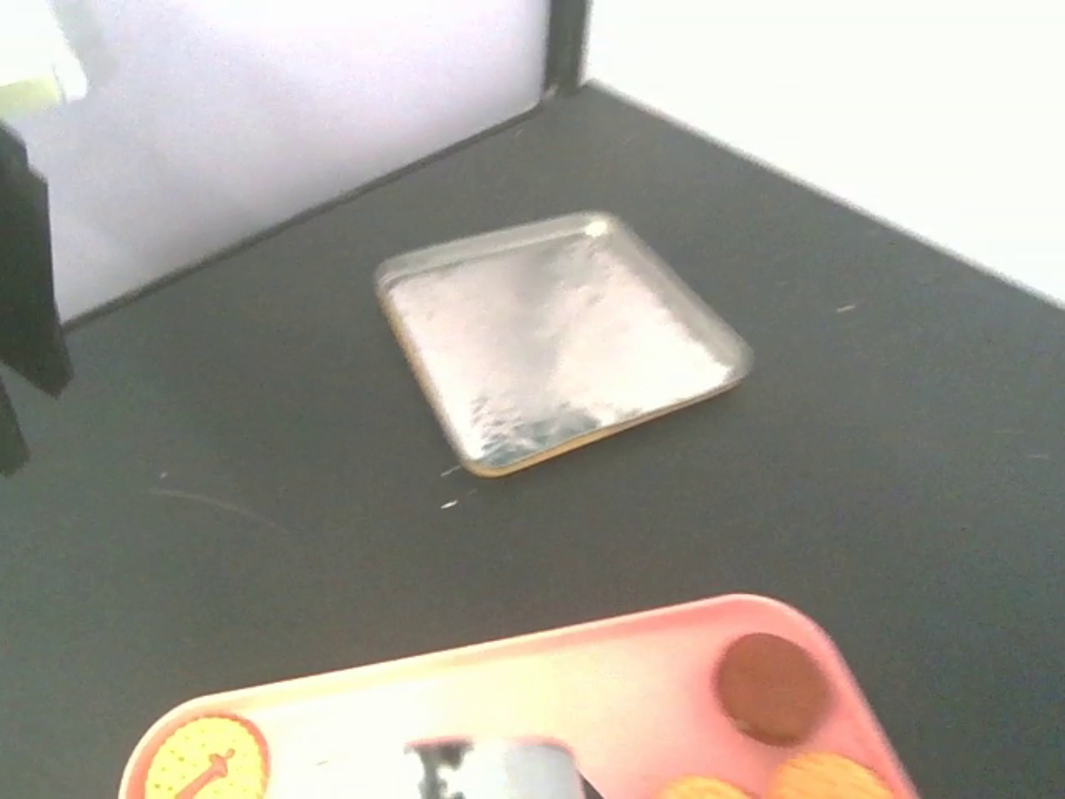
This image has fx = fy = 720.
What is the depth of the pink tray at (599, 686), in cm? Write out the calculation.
Actual size: about 27.8 cm
Edge pixels: (208, 696), (862, 696)
Size in the image = 862 - 208 = 654 px
Depth = focal length * actual size / size in the image = 720 * 27.8 / 654 = 30.6 cm
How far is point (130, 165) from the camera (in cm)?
52.1
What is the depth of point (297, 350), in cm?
46.7
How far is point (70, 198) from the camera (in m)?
0.508
